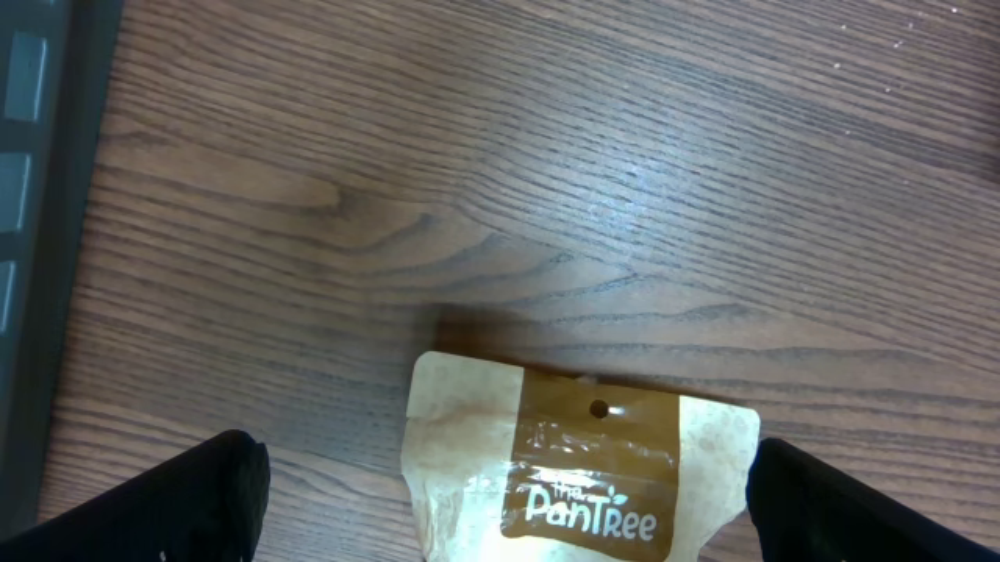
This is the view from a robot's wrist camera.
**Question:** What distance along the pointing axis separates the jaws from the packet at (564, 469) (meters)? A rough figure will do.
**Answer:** Approx. 0.07 meters.

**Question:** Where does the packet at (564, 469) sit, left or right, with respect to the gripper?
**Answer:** Right.

